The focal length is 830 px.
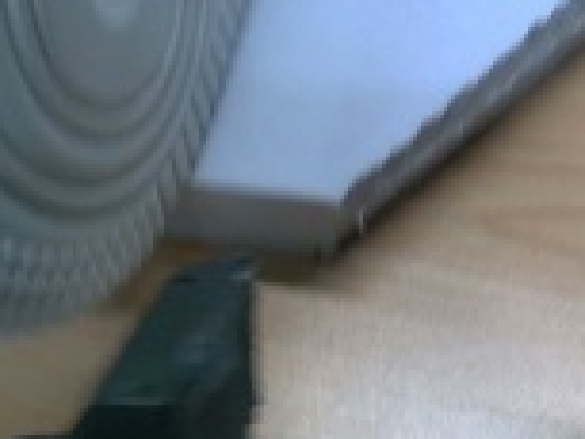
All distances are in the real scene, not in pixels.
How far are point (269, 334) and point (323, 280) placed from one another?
1.4 centimetres

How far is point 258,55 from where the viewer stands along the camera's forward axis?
0.155 metres

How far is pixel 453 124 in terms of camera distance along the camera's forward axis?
14.7cm

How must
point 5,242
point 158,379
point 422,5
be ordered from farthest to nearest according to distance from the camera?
point 422,5
point 5,242
point 158,379

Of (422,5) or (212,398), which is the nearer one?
(212,398)

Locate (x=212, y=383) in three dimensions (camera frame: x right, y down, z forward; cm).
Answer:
(-0.7, 1.6, 7.9)

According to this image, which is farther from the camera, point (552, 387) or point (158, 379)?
point (552, 387)

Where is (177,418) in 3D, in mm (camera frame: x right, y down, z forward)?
(-10, 17, 71)

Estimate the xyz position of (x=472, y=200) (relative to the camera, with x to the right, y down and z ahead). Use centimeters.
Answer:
(3.4, -0.4, 15.5)

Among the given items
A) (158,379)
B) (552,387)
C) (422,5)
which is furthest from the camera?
(422,5)

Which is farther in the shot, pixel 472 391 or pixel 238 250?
pixel 238 250

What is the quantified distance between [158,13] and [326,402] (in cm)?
6.7

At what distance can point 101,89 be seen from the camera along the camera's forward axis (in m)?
0.111

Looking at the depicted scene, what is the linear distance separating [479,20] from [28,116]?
0.086 m

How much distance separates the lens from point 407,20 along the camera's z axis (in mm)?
154

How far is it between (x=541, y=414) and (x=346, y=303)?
1.54 inches

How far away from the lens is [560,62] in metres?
0.166

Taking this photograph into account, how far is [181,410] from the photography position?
7.2 cm

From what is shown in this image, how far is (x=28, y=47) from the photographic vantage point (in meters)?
0.095

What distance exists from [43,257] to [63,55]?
0.024 metres

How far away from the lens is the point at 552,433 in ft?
0.424

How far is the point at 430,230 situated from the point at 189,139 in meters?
0.047

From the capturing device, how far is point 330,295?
0.491 ft
